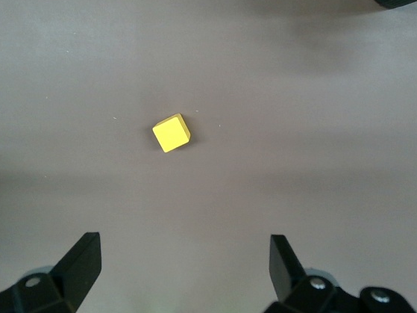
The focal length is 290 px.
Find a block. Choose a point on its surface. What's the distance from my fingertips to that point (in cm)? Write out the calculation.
Where the fingertips would meet: at (187, 241), depth ≈ 16.4 cm
Block: at (171, 134), depth ≈ 50.0 cm
Forward = object depth - fingertip depth = 50.0 - 16.4 = 33.6 cm
Right of the fingertips ≈ -5.0 cm
Down from the fingertips ≈ -6.2 cm
Distance = √(forward² + right² + down²) = √(33.6² + (-5.0)² + (-6.2)²) = 34.5 cm
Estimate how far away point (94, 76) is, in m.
0.531
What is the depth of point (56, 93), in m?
0.538
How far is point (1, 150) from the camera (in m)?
0.564
